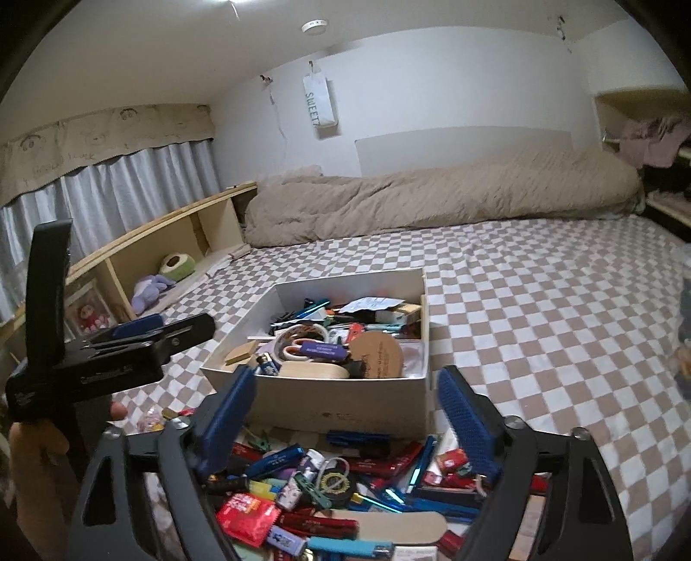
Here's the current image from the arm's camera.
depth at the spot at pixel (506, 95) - 33.0 inches
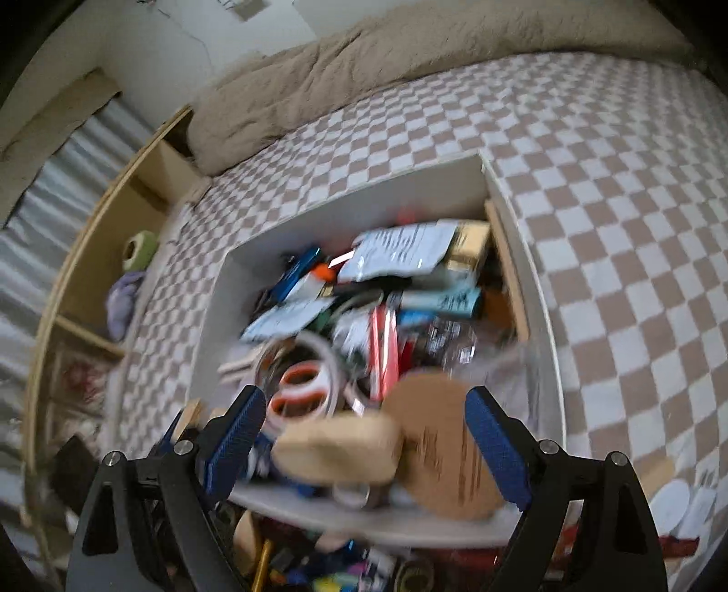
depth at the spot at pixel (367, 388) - 7.8 inches
